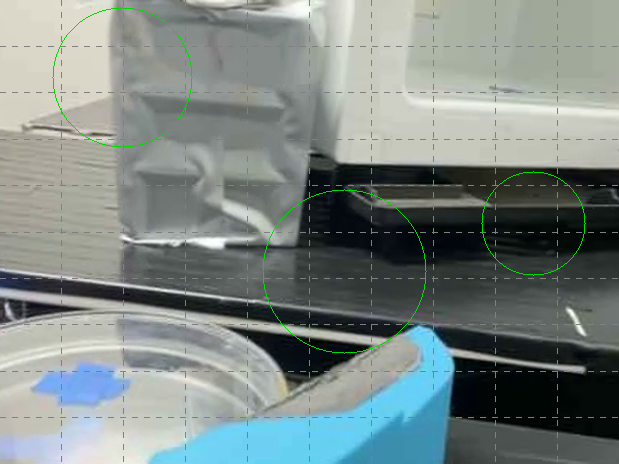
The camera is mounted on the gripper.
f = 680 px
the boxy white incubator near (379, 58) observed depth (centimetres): 33.9
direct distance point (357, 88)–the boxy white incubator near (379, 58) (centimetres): 1.8
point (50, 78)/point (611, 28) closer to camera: point (611, 28)
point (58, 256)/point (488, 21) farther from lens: point (488, 21)
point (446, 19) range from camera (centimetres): 64.6
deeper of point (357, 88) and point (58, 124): point (58, 124)
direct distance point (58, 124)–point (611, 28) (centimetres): 47.1
